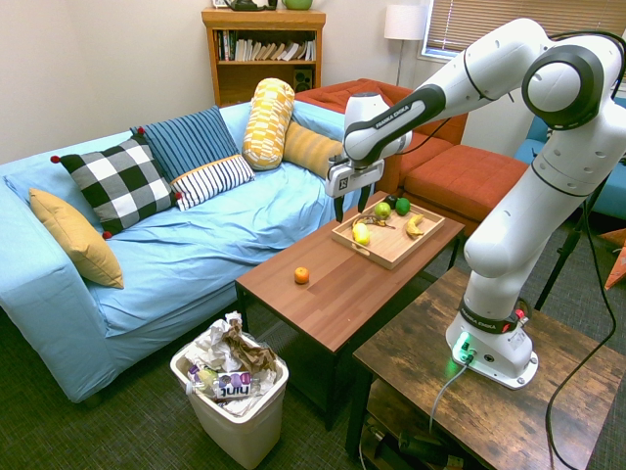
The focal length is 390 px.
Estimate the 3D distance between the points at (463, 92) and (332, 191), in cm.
40.0
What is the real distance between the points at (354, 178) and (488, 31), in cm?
46.5
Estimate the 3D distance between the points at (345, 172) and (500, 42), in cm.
45.6
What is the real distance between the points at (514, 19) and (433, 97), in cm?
17.0
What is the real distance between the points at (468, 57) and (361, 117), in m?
0.293
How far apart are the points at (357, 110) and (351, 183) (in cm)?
19.8
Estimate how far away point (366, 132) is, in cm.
84.0
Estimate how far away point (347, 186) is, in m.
1.045
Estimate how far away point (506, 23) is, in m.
0.656
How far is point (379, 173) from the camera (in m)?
1.114
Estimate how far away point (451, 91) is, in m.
0.728
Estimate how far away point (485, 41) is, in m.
0.674
